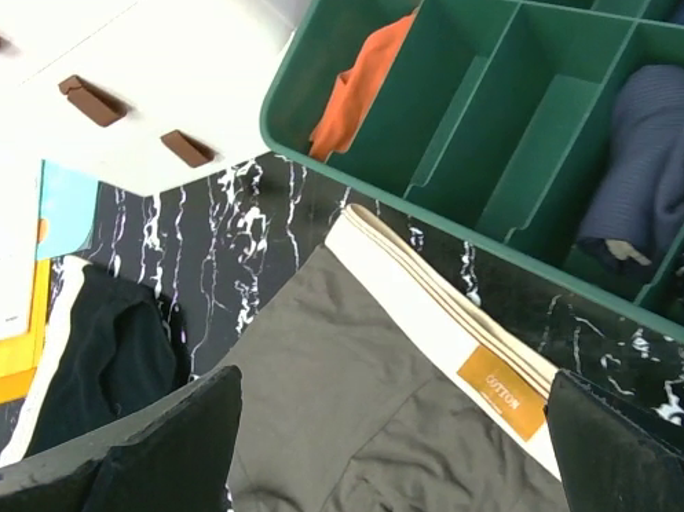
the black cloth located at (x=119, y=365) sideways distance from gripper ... Left: 25 centimetres
